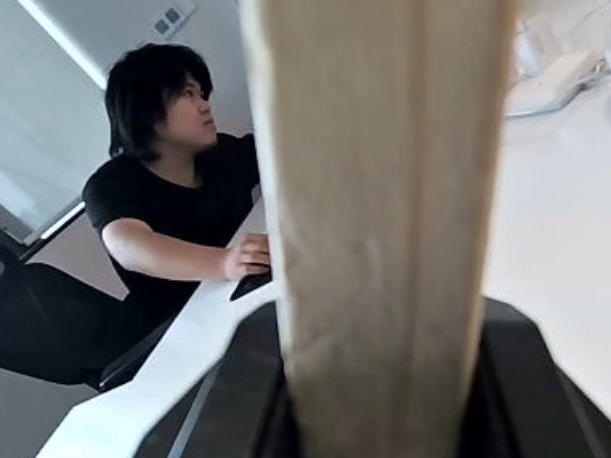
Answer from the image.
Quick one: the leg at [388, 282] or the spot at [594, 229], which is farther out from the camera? It would be the spot at [594, 229].
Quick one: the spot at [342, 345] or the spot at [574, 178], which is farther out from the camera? It would be the spot at [574, 178].
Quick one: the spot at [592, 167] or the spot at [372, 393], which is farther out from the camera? It would be the spot at [592, 167].
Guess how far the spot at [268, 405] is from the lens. 5.9cm.
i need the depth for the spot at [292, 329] About 6.0cm.
